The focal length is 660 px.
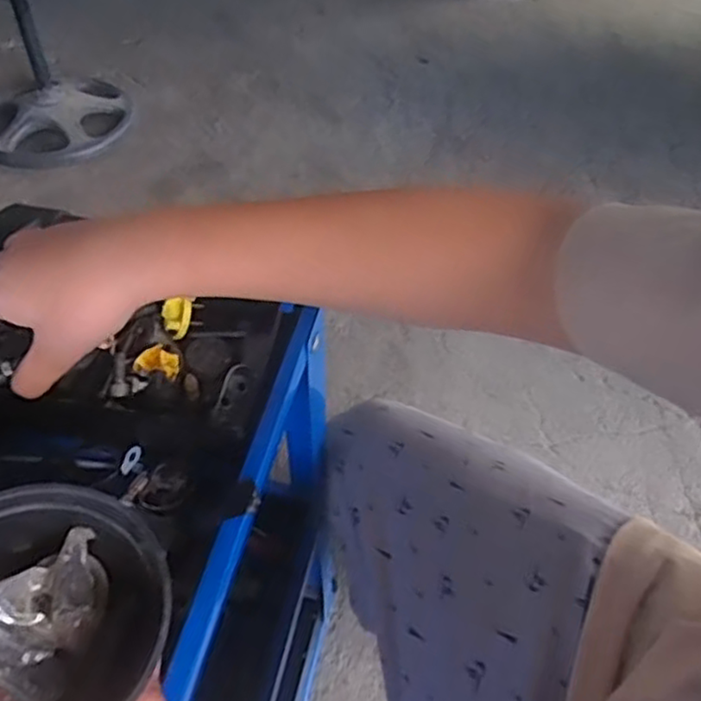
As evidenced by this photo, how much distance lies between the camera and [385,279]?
351mm

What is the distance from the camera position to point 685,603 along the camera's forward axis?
0.452 metres

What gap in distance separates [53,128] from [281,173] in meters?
0.566

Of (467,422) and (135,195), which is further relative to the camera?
(135,195)

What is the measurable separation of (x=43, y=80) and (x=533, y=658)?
1661mm

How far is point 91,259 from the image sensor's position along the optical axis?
0.355m

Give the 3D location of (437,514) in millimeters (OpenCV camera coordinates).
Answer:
(67, 121, 531)

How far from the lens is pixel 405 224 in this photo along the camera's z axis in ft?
1.106

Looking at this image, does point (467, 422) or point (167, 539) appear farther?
point (467, 422)

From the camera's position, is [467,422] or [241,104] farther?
[241,104]

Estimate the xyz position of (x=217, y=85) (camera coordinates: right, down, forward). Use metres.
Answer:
(-0.391, -0.783, 1.850)

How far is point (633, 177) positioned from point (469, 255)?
1.766m

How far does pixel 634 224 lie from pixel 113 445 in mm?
331

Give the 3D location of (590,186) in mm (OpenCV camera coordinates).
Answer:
(655, -451, 1722)

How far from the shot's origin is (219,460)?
43.6cm

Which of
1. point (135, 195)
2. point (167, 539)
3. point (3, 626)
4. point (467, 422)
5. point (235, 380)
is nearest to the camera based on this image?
point (3, 626)

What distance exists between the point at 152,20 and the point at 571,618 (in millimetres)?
1838

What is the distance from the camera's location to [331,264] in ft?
1.150

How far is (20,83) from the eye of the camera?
5.411ft

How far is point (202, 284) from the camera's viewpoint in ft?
1.183

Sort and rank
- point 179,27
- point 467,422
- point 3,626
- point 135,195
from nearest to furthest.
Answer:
point 3,626 → point 467,422 → point 135,195 → point 179,27

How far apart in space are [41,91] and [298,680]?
57.19 inches

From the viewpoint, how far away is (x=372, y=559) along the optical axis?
0.545 meters
